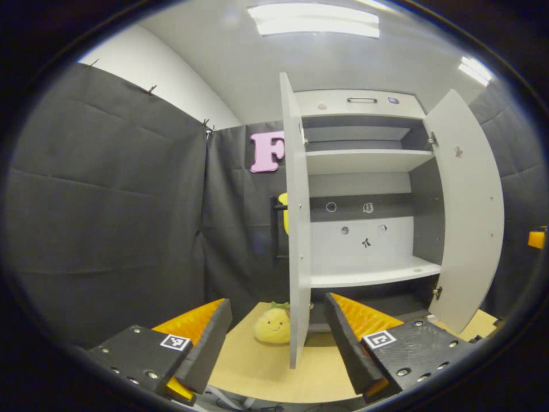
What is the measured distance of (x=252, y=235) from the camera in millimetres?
373

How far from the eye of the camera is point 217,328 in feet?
0.32

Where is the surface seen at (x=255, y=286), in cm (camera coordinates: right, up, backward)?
(-4.1, -20.4, -36.9)

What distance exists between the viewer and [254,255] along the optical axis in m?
0.37

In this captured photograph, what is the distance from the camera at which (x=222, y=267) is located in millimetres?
380

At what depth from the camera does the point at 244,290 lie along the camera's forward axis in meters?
0.37

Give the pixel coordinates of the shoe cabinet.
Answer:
(362,189)

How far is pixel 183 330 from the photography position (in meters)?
0.08

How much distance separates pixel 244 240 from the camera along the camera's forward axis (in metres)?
0.38

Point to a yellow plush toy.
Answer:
[272, 326]

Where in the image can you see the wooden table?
[265, 372]

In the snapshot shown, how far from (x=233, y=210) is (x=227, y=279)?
0.18 metres

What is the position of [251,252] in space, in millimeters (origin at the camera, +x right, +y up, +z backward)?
(-49, -111, -371)

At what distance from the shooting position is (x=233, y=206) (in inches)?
15.08
